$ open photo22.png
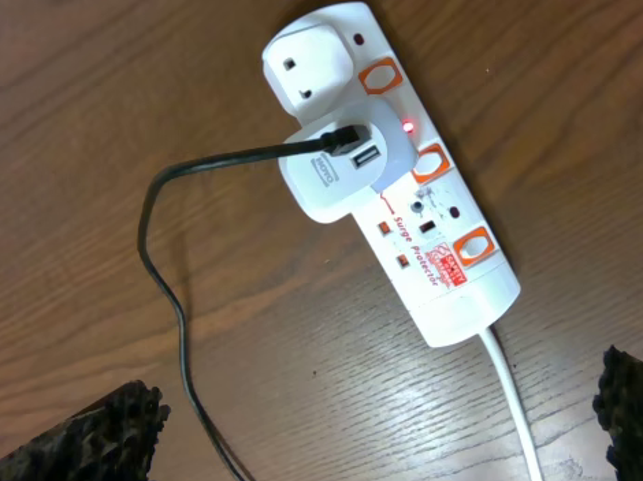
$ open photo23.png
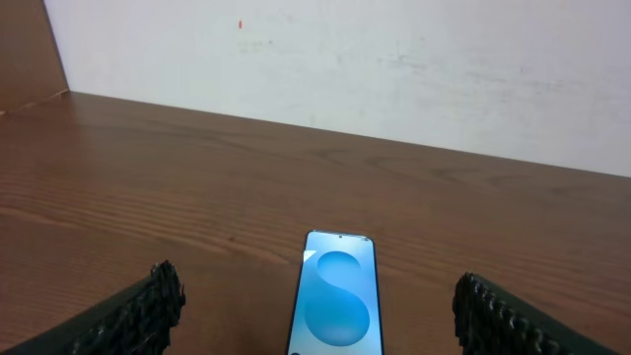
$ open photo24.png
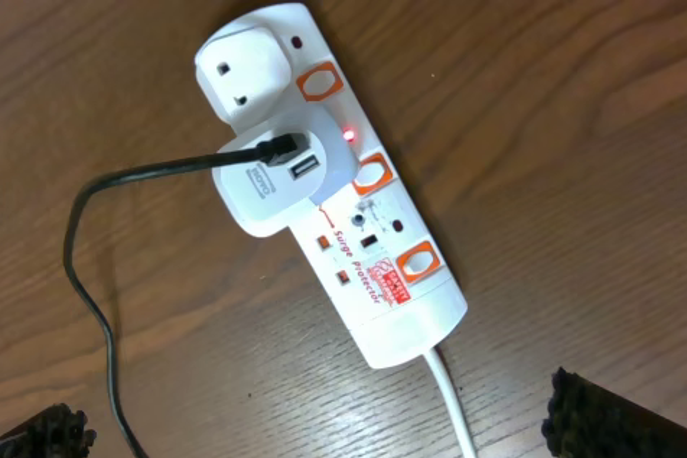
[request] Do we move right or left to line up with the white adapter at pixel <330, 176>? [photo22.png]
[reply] Left.
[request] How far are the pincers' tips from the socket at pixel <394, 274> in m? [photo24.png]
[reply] Approximately 0.17m.
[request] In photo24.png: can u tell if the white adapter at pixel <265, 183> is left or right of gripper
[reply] Left.
